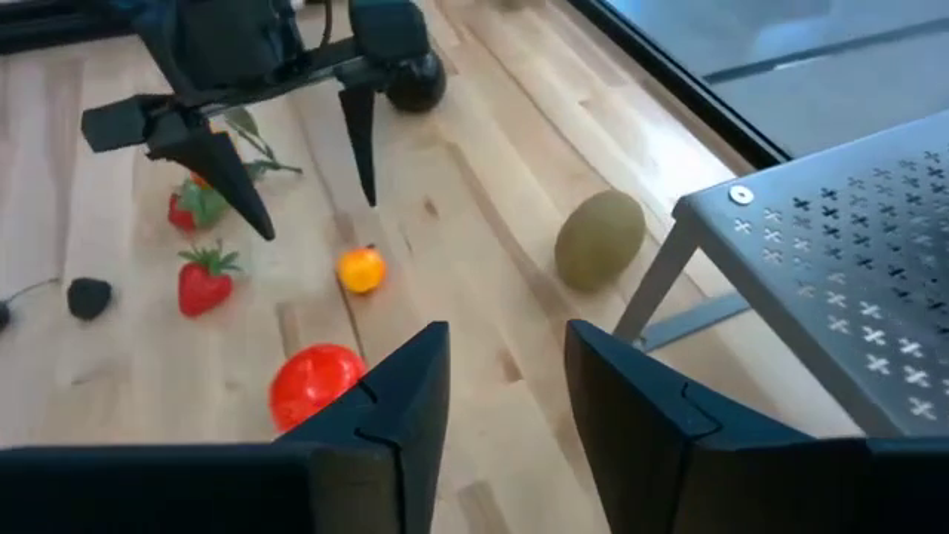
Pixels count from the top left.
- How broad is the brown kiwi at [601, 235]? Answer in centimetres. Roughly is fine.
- 5 cm
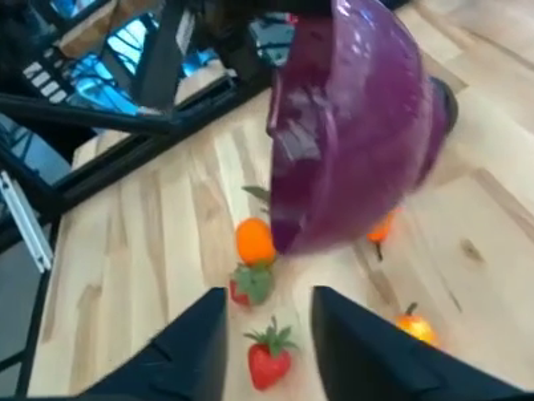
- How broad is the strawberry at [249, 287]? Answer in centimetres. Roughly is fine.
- 4 cm
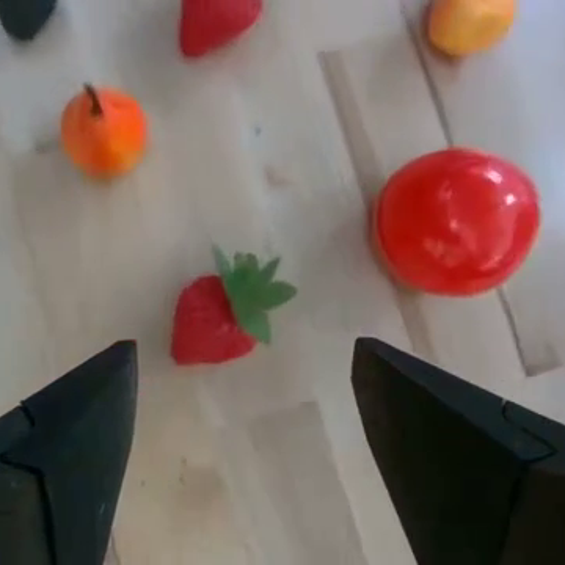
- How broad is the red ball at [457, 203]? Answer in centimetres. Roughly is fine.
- 5 cm
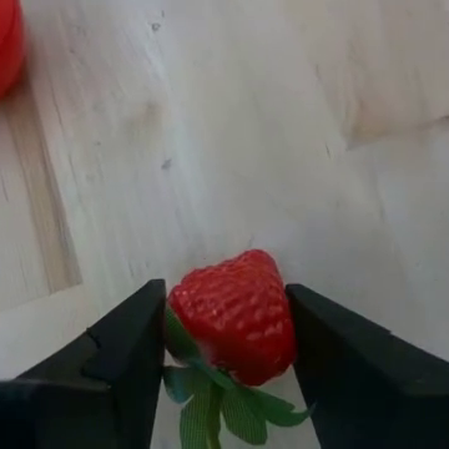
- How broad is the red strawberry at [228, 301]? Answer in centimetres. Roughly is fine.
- 2 cm
